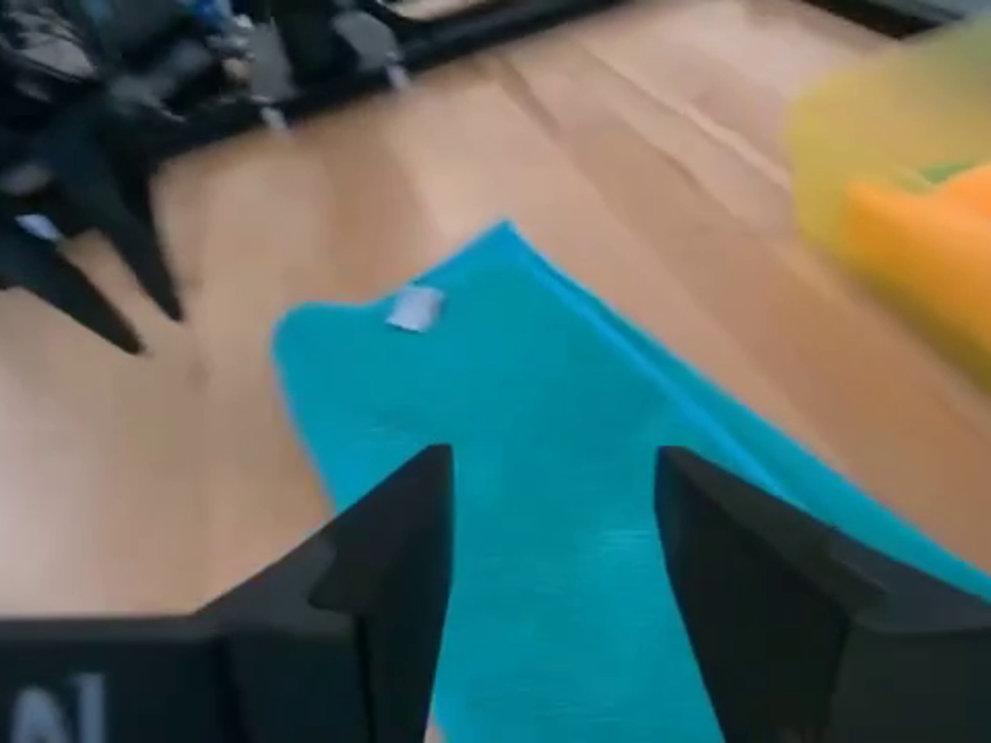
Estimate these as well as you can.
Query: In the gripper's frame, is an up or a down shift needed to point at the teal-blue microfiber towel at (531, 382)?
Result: down
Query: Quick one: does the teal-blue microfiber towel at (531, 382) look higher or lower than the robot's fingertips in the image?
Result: higher
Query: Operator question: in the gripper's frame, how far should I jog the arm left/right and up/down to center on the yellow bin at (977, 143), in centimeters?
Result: 22.2 cm right; 4.7 cm up
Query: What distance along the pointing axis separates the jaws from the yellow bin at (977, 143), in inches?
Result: 9.9 in
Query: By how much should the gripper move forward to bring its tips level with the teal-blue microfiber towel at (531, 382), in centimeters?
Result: 18.0 cm
